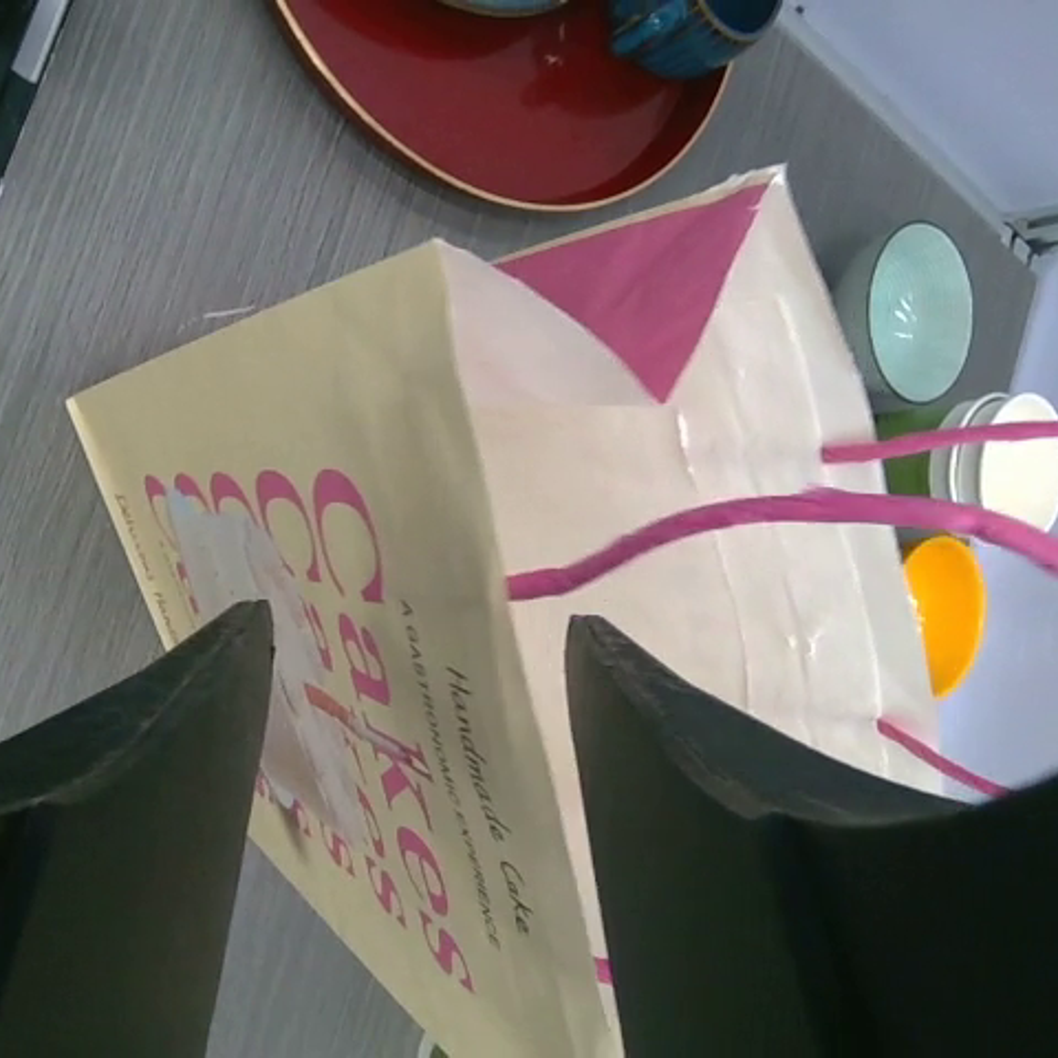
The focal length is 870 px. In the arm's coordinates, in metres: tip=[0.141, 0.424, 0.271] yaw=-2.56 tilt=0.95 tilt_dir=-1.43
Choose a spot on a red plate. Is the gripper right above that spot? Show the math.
Red plate: at (519, 111)
Where the gripper would land: (156, 554)
Error right in the image ~ 0.193 m
Error up in the image ~ 0.218 m
Image right, in the arm's axes = (cos(yaw), sin(yaw)) = (cos(-2.56), sin(-2.56)) = (-0.836, -0.549)
Image up, in the arm's axes = (-sin(yaw), cos(yaw)) = (0.549, -0.836)
Move = error right * image right + error up * image up = 0.193 * (-0.836, -0.549) + 0.218 * (0.549, -0.836) = (-0.042, -0.288) m
New position = tip + move = (0.141, 0.424) + (-0.042, -0.288) = (0.099, 0.136) m
Distance to move = sqrt((-0.042)**2 + (-0.288)**2) = 0.291 m
Lined up (within 0.02 m)? 0.291 >= 0.02, so no
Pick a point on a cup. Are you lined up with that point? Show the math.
Cup: at (675, 38)
Where the gripper would land: (156, 554)
Error right in the image ~ 0.261 m
Error up in the image ~ 0.253 m
Image right, in the arm's axes = (cos(yaw), sin(yaw)) = (cos(-2.56), sin(-2.56)) = (-0.836, -0.549)
Image up, in the arm's axes = (-sin(yaw), cos(yaw)) = (0.549, -0.836)
Move = error right * image right + error up * image up = 0.261 * (-0.836, -0.549) + 0.253 * (0.549, -0.836) = (-0.079, -0.355) m
New position = tip + move = (0.141, 0.424) + (-0.079, -0.355) = (0.062, 0.069) m
Distance to move = sqrt((-0.079)**2 + (-0.355)**2) = 0.364 m
Lined up (within 0.02 m)? 0.364 >= 0.02, so no
